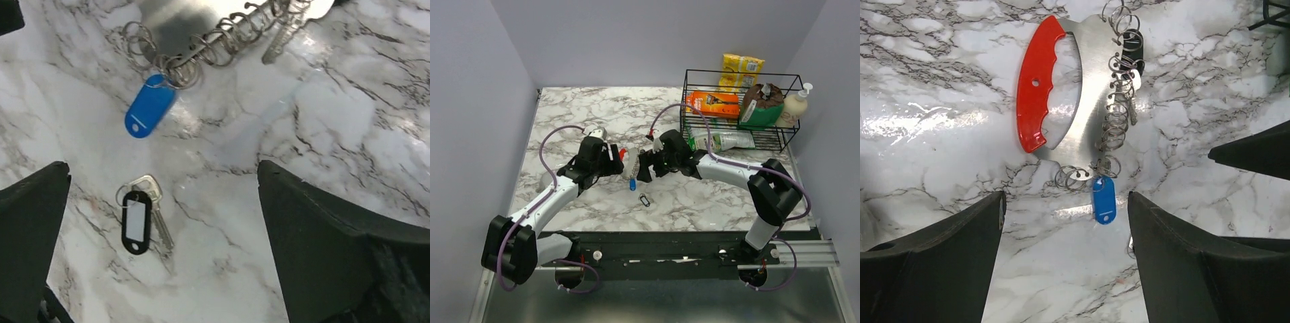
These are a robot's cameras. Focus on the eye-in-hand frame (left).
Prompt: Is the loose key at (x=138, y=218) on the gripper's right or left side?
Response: left

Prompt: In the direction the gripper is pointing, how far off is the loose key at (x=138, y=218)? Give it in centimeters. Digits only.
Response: 2.1

